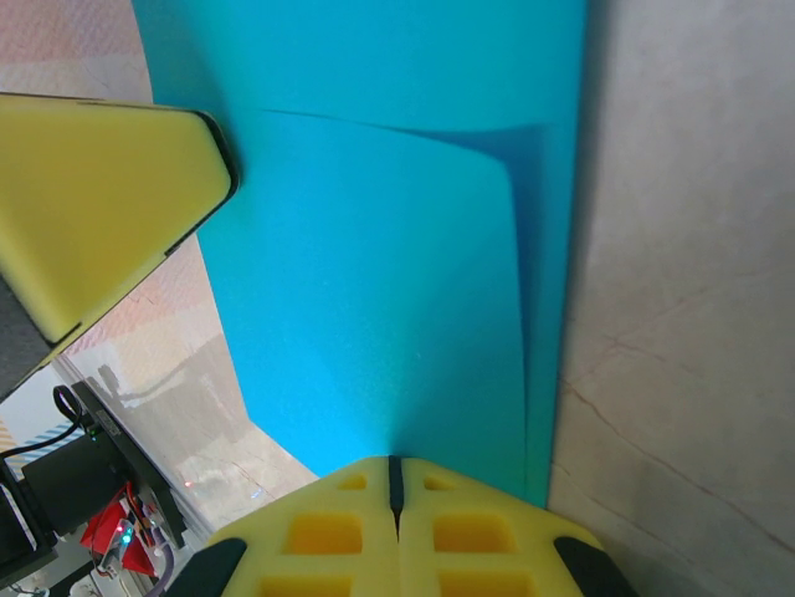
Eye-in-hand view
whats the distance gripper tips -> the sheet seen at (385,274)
4.4 cm.
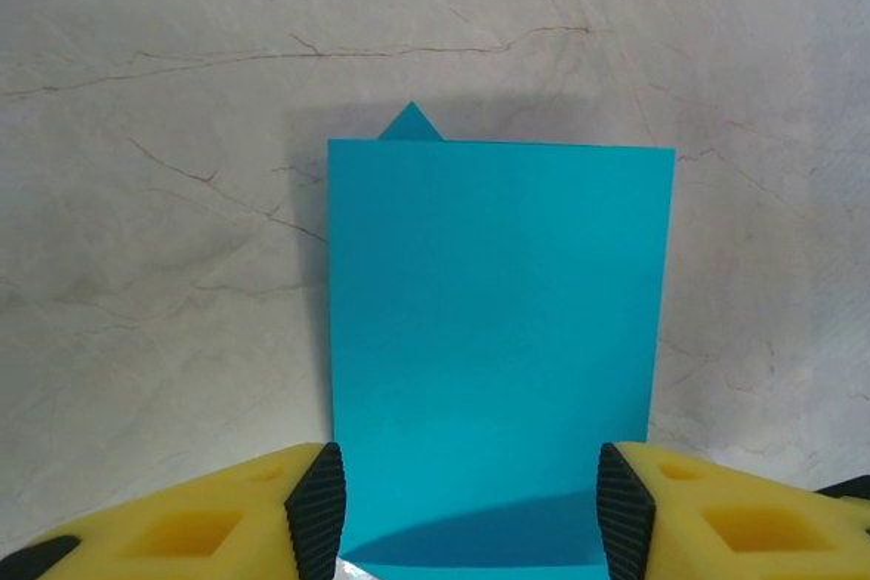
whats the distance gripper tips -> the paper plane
5.6 cm.
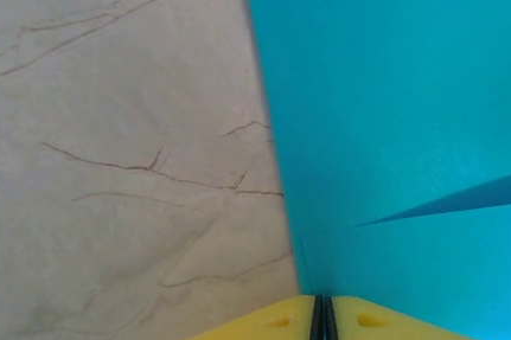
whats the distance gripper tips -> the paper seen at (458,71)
5.5 cm.
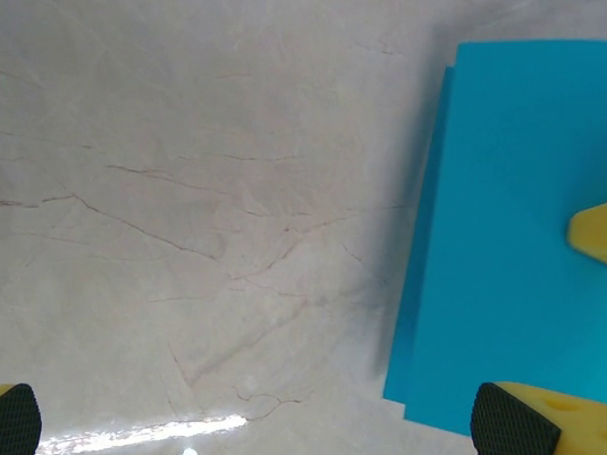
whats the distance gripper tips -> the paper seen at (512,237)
16.6 cm.
